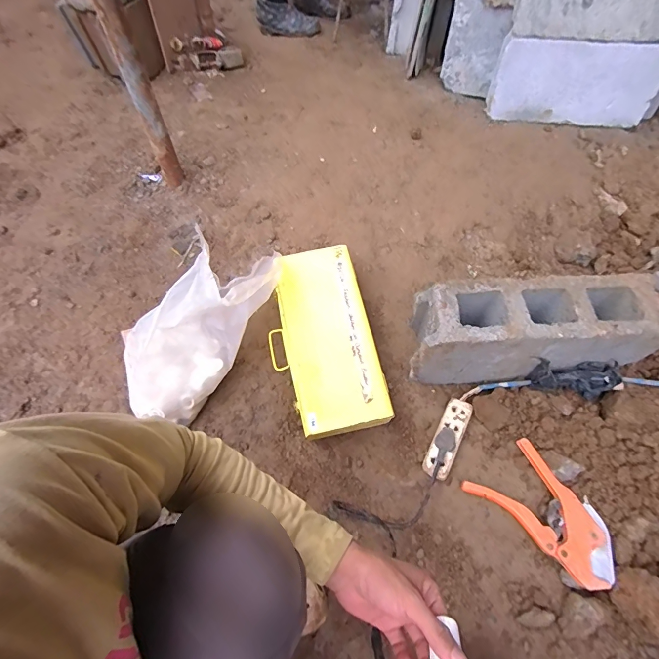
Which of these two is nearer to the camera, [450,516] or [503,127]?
[450,516]

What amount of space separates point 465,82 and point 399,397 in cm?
100.5

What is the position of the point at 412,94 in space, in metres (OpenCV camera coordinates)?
(0.258, -0.728, 1.185)

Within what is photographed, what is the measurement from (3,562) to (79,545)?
38mm

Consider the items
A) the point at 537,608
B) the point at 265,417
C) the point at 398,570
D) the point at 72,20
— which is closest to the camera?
the point at 398,570

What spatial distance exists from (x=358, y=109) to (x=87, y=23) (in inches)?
36.92

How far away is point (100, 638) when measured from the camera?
0.692 feet

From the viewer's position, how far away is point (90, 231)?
102.1cm

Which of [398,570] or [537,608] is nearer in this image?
[398,570]

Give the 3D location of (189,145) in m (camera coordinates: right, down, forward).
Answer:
(-0.405, -0.532, 1.109)

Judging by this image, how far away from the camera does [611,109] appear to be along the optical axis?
39.75 inches

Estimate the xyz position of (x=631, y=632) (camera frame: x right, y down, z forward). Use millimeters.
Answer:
(436, 437, 552)

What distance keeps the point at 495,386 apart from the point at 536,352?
114 millimetres

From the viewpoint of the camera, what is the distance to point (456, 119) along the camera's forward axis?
1105 mm

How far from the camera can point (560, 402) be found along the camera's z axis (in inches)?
26.80

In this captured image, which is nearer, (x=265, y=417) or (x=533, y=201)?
(x=265, y=417)

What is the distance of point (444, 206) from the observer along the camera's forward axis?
0.939m

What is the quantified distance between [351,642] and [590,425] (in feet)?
1.730

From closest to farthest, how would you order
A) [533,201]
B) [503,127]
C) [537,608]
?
[537,608]
[533,201]
[503,127]

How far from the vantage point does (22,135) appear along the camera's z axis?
1.220 metres

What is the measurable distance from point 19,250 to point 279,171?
713 millimetres

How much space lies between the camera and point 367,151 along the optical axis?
3.429 feet

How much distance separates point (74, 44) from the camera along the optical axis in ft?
4.727
